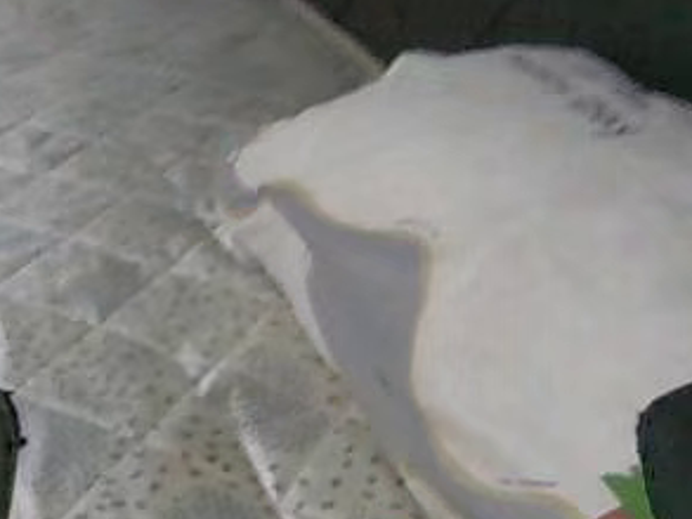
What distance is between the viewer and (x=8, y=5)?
1.294 meters

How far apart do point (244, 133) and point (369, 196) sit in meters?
0.398

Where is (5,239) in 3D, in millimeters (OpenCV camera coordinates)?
(-289, -17, 803)

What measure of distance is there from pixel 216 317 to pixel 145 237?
130 mm

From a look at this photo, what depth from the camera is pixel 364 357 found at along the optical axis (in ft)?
1.971

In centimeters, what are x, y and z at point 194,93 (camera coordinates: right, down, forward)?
(-17.1, -18.5, 109.4)

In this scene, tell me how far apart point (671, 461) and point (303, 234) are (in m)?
0.576

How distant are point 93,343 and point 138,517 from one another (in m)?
0.179

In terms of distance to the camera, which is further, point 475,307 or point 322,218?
point 322,218

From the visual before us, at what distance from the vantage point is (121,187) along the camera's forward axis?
2.943 ft

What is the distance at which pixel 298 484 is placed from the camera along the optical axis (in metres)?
0.598

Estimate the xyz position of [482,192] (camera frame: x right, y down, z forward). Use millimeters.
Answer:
(81, -39, 597)

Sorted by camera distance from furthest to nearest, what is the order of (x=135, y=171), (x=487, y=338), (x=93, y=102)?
1. (x=93, y=102)
2. (x=135, y=171)
3. (x=487, y=338)

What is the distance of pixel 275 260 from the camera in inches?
28.30

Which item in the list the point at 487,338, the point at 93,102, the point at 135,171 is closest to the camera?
the point at 487,338

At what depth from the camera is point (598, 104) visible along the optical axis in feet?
2.151

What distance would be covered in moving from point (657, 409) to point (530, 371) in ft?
1.320

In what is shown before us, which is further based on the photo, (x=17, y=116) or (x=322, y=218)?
(x=17, y=116)

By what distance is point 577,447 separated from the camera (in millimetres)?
466

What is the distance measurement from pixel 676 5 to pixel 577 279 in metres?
0.329

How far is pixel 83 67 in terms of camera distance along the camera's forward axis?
1.140m

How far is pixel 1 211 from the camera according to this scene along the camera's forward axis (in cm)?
84.4

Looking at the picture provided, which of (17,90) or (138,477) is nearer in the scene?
(138,477)
